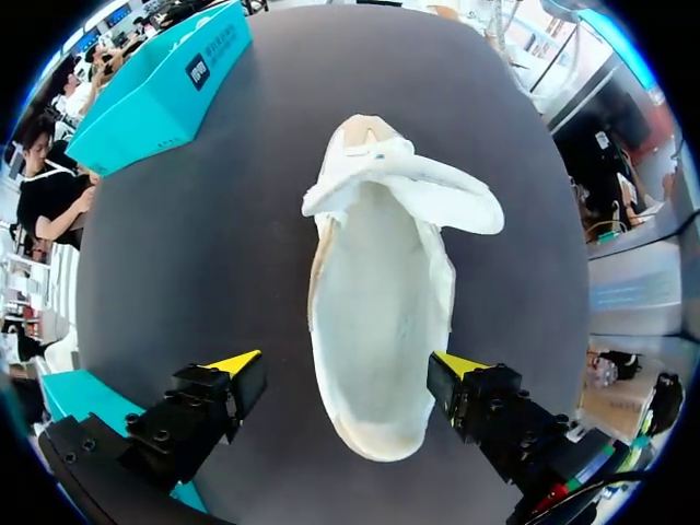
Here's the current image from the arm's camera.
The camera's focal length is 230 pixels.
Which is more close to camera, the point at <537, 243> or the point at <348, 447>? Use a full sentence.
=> From the camera's viewpoint, the closer of the point at <537, 243> and the point at <348, 447> is the point at <348, 447>.
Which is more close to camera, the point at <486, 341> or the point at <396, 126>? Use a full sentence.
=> From the camera's viewpoint, the closer of the point at <486, 341> and the point at <396, 126> is the point at <486, 341>.
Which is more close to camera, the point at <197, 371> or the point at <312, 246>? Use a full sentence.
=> From the camera's viewpoint, the closer of the point at <197, 371> and the point at <312, 246> is the point at <197, 371>.
